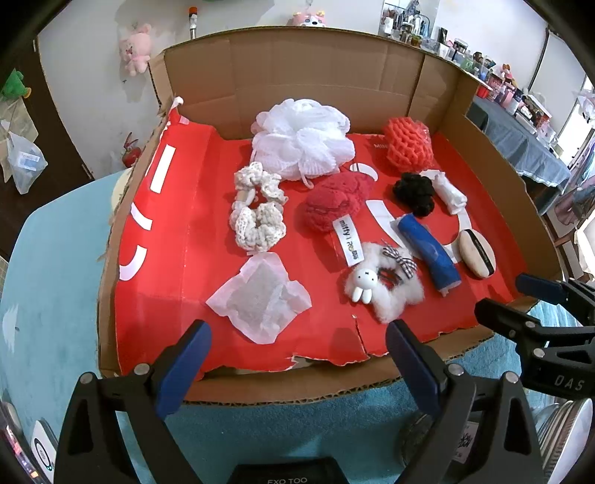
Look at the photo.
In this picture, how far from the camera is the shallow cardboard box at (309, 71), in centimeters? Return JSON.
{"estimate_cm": 18}
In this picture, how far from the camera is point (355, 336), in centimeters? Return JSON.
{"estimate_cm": 14}
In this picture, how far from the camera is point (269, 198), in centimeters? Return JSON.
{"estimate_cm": 17}
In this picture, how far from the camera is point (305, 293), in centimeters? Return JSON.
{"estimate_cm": 15}
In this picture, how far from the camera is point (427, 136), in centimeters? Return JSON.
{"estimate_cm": 20}
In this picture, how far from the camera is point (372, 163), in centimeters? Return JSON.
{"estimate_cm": 23}
